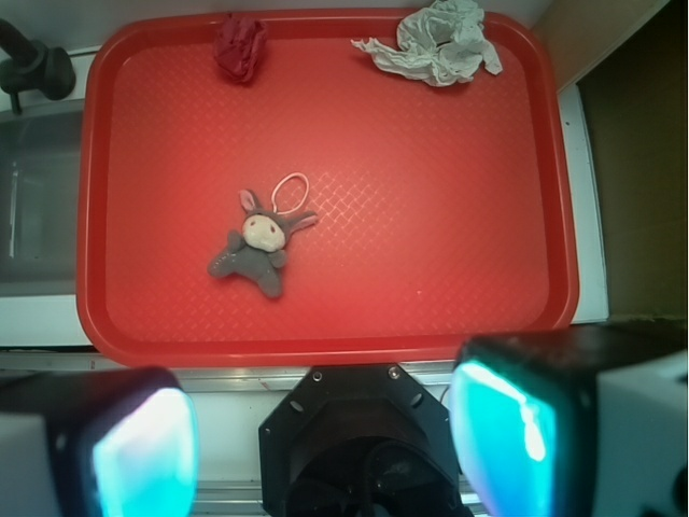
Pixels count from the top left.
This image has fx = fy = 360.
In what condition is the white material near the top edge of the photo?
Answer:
It is crumpled.
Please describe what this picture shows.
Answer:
The picture shows a red tray, viewed from above, holding a small grey plush animal with long ears and a cord loop, a crumpled dark red item and a crumpled white item, with parts of a gripper visible at the bottom.
How far does the surface at x=506, y=208 sit from the surface at x=15, y=106? Give it in cm. Leave out the unit.
Answer:
46.4
The tray at pixel x=432, y=281 from the surface at x=451, y=17, distance? Give it in cm. Leave out the unit.
Answer:
22.3
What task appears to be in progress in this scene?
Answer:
A gripper appears to be positioned to pick up or sort items lying on a tray.
Between the surface at x=604, y=111 and the surface at x=430, y=92, how far is it? Give it in cm. Leave out the unit.
Answer:
15.3
